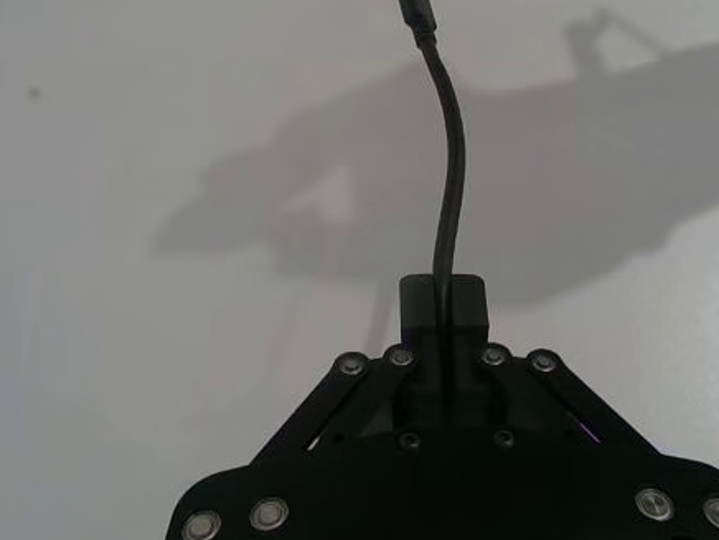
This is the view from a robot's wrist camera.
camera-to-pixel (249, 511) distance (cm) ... 10.8
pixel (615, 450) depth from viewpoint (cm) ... 11.2
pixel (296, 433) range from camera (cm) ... 14.0
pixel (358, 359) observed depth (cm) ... 15.4
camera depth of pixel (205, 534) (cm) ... 10.6
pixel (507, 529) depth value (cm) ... 10.1
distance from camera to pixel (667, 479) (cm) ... 10.6
